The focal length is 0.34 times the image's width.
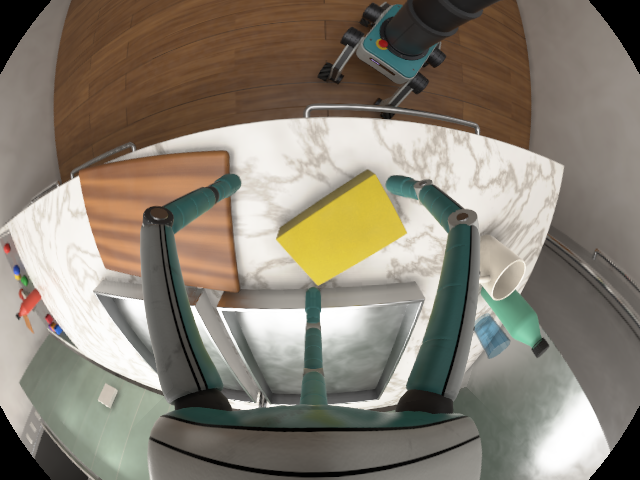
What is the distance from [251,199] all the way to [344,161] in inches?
5.04

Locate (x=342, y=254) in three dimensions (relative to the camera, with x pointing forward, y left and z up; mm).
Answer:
(273, -28, -18)

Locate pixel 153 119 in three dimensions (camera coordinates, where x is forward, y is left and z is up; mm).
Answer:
(897, 1009, 730)

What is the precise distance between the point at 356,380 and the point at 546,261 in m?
0.87

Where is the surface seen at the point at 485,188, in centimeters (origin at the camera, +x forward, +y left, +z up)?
(26.8, -26.2, 8.2)

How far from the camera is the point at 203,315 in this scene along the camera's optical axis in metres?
0.32

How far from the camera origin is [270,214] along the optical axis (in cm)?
28.1

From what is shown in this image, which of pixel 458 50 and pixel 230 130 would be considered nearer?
pixel 230 130

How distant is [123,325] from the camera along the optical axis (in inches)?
14.78

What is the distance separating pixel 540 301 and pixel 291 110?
50.74 inches

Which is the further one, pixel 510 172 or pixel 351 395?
pixel 351 395

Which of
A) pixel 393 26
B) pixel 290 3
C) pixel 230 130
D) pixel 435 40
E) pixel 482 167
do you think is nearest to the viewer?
pixel 230 130

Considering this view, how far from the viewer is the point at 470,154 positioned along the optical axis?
0.24m

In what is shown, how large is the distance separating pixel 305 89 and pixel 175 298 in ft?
3.81

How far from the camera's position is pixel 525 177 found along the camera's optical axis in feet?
0.84

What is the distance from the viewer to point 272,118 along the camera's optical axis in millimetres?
980

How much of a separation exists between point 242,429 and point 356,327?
39.7cm

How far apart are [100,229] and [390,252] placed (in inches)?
20.68

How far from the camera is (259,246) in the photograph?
30.3 cm

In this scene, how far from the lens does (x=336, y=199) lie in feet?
0.78

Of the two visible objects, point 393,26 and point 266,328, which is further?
point 393,26

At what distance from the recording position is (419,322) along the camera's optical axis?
15.80 inches

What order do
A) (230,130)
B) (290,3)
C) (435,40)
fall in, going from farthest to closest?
(290,3), (435,40), (230,130)
